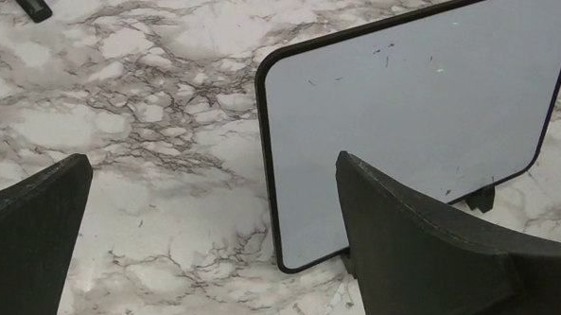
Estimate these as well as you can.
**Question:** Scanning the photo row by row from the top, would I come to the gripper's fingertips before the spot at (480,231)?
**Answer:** yes

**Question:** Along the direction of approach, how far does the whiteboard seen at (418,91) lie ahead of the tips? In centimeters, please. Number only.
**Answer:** 13.1

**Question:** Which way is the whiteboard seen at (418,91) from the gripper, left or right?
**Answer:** right

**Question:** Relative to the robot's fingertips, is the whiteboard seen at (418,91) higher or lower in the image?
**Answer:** higher

